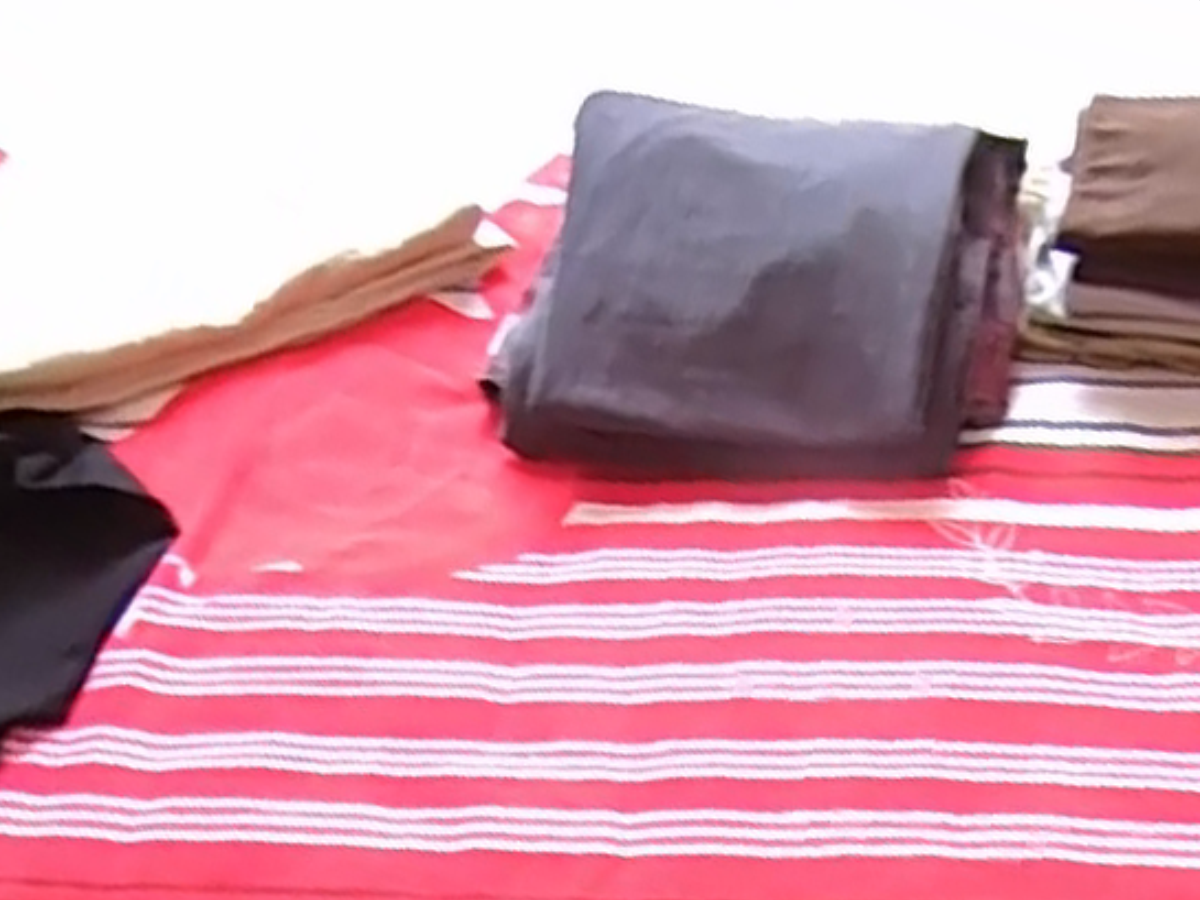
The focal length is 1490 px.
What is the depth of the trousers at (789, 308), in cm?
81.3
